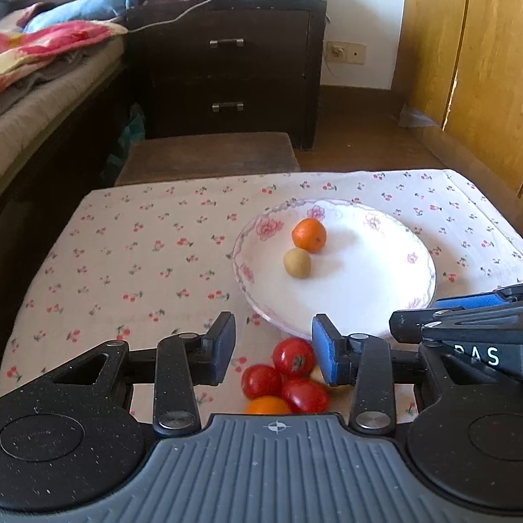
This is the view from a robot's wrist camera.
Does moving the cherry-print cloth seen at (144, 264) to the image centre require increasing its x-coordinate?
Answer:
yes
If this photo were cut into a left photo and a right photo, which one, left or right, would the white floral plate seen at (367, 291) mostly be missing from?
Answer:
left
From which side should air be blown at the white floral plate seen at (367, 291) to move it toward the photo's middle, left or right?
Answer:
right
